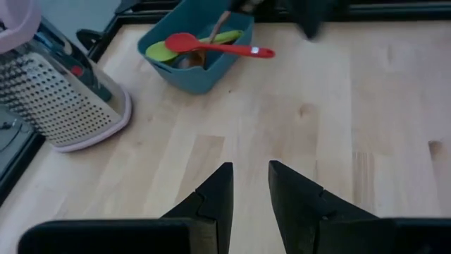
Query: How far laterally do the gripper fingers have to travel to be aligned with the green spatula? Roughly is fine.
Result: left: 135 mm
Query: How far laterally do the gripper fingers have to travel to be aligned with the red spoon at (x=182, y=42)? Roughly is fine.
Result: left: 95 mm
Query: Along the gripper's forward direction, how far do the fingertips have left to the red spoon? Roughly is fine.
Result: about 350 mm
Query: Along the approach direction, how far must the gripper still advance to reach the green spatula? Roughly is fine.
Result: about 336 mm
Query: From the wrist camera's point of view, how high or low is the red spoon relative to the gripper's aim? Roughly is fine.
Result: up: 62 mm
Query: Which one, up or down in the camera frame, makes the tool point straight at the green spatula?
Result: up
